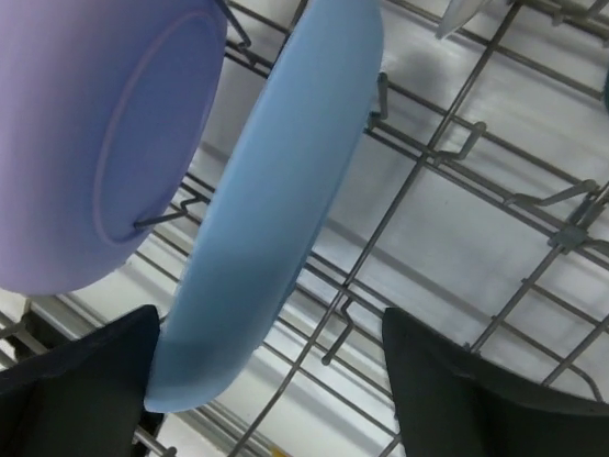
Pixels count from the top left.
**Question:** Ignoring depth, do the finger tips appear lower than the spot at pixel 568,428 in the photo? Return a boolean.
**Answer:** False

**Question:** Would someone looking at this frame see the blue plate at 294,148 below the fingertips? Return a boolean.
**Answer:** False

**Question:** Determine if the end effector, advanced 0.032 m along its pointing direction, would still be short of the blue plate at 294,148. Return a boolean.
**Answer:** False

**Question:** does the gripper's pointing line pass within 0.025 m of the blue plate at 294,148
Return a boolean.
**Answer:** False

